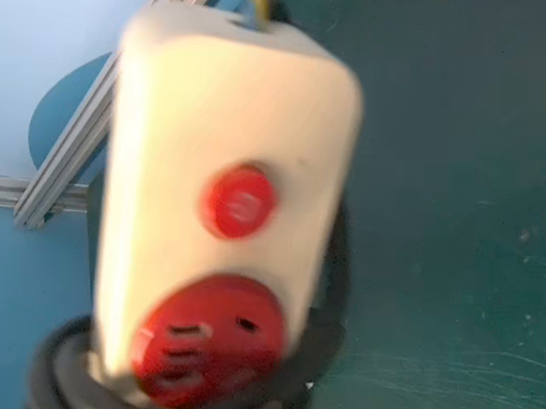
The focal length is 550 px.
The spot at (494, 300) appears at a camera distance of 0.293 meters.
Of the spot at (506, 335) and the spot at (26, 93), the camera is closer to the spot at (506, 335).
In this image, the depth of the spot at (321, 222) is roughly 0.121 meters.
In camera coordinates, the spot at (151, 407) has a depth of 0.124 meters.
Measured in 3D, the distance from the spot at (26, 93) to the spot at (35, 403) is 0.604 meters.
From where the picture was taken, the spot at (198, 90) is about 0.103 meters away.
